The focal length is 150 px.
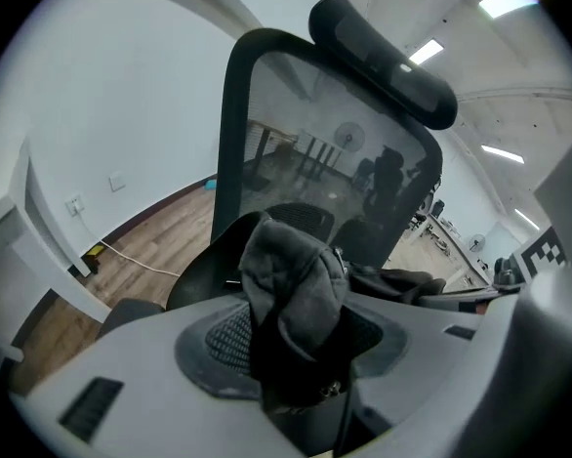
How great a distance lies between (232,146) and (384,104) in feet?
0.975

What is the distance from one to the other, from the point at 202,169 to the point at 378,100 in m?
1.393

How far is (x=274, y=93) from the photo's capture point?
6.96 inches

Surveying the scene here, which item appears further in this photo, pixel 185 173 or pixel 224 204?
pixel 185 173

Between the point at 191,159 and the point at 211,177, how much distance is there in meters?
0.346

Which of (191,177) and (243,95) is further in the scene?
(191,177)

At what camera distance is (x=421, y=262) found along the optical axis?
1896 mm

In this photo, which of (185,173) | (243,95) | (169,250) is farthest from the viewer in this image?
(185,173)

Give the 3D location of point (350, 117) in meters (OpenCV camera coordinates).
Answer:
(0.115, -0.196, 0.206)

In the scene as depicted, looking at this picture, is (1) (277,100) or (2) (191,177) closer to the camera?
(1) (277,100)

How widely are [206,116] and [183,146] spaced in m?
0.289

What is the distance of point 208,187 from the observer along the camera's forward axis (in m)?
1.266

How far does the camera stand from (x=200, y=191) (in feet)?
3.970

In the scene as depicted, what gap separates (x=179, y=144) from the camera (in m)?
0.797

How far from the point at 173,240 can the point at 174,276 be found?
10.03 inches

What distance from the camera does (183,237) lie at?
2.816 ft

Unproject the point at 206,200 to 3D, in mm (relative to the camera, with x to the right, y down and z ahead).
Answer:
(-682, -236, 1162)

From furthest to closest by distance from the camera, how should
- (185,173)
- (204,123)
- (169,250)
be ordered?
(185,173) > (204,123) > (169,250)

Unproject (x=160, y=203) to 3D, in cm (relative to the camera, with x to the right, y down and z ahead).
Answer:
(-94.1, -17.6, 90.4)

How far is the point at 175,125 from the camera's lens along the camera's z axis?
67.6cm

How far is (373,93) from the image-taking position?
0.611 ft

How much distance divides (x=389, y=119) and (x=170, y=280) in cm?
106.5

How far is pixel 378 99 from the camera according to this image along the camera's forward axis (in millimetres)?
192
